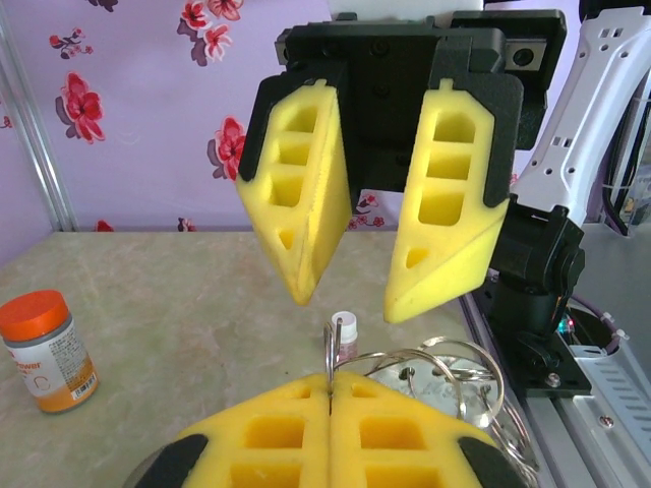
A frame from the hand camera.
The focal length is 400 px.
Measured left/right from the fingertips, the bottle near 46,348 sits 24.8 centimetres left.
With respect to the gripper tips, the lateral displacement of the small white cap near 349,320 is 1.8 centimetres right.
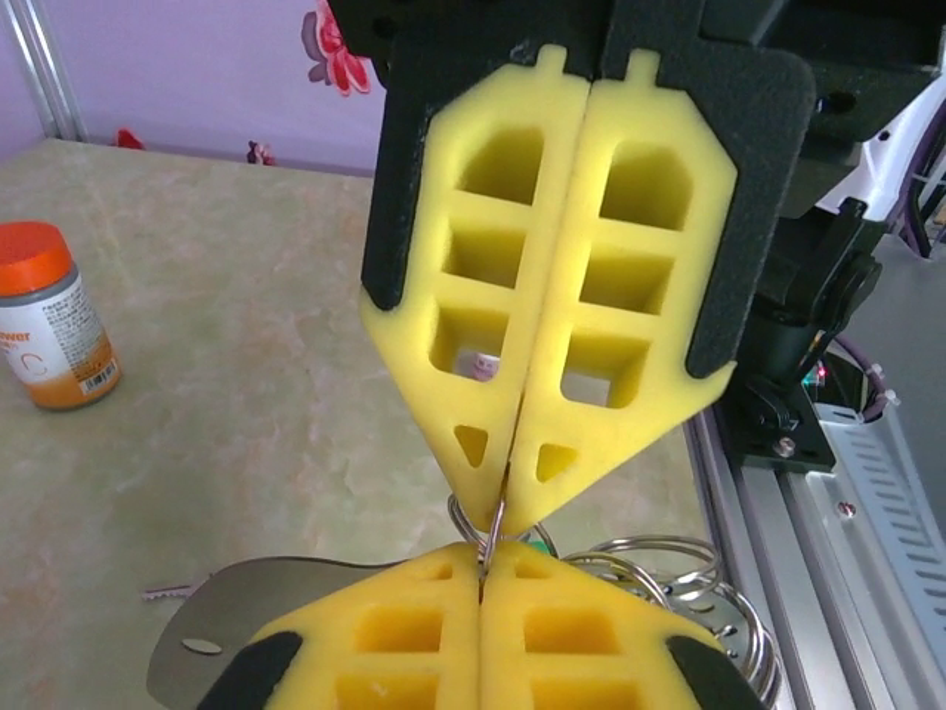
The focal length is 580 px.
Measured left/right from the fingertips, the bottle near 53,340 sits 25.1 centimetres left.
